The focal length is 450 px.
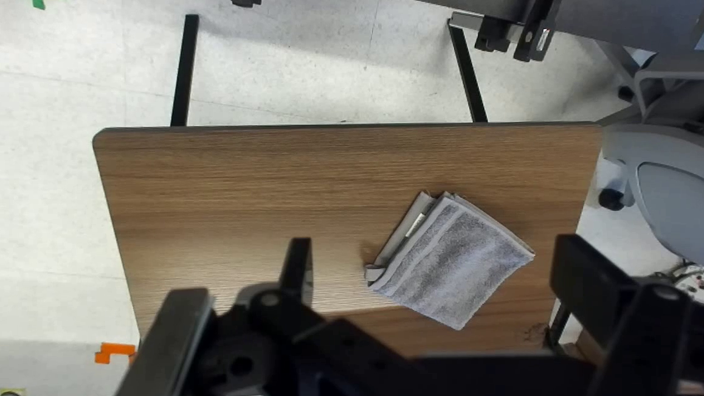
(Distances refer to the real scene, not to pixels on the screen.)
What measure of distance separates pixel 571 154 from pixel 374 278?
32.0 cm

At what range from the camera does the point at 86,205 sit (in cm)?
131.7

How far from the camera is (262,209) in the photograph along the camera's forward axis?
587 millimetres

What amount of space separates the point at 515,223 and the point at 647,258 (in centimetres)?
142.7

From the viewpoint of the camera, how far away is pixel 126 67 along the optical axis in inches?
45.22

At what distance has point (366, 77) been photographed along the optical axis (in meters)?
1.219

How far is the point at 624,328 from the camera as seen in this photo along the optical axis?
9.3 centimetres

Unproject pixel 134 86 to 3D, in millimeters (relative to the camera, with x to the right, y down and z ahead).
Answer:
(-562, -288, 1173)

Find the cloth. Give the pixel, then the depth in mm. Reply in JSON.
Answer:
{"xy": [456, 262], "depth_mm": 653}

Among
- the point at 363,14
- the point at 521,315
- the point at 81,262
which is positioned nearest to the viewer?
the point at 521,315

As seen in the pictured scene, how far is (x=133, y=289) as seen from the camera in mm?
621

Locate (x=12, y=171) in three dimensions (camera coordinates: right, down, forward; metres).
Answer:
(-0.930, -0.071, 1.245)

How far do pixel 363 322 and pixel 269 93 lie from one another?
0.742 meters

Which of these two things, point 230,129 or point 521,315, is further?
point 521,315

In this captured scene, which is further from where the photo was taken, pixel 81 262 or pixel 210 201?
pixel 81 262

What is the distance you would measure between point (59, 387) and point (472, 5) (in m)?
1.894

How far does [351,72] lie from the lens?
3.963 feet

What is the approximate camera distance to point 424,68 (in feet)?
4.016
